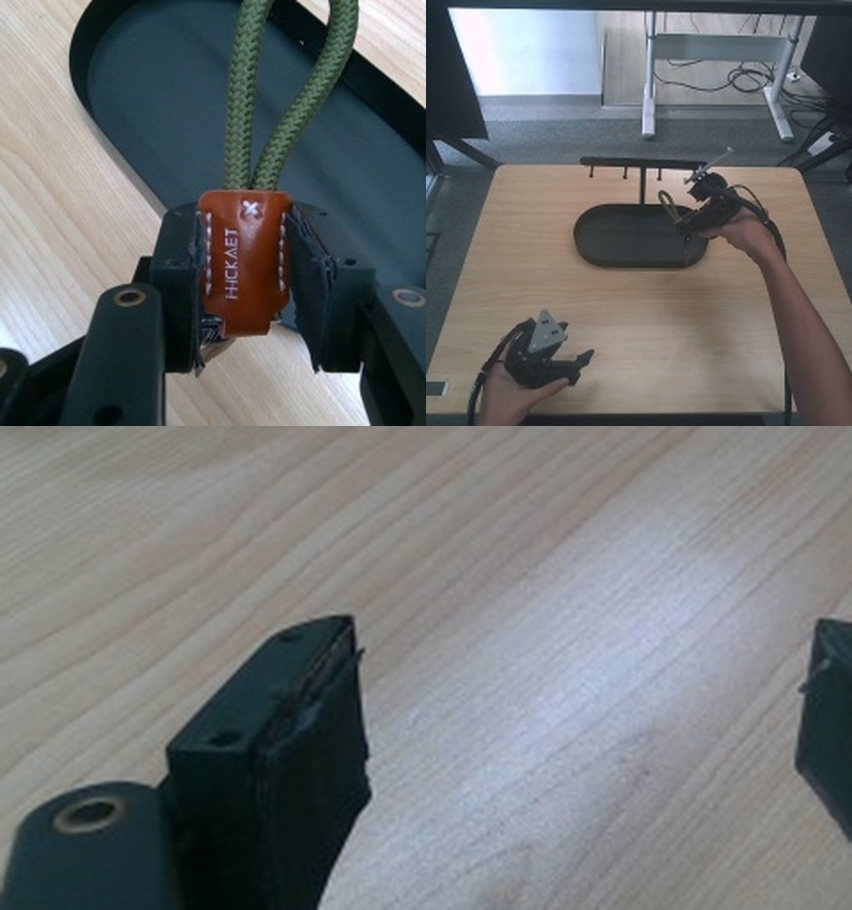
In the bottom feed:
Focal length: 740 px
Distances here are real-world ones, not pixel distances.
The distance of point x=681, y=907 from point x=191, y=695 is about 127 millimeters.
Between point x=163, y=434 and point x=688, y=715, the one lying at greater depth is point x=163, y=434.
From the viewpoint of this photo, point x=4, y=766 is 189 millimeters away.
Point x=191, y=695 is at a depth of 191 millimeters.
The range from the camera to point x=843, y=552 is 184 millimeters.
Weighing point x=136, y=478 against point x=681, y=907 for camera distance, the nearer is point x=681, y=907.
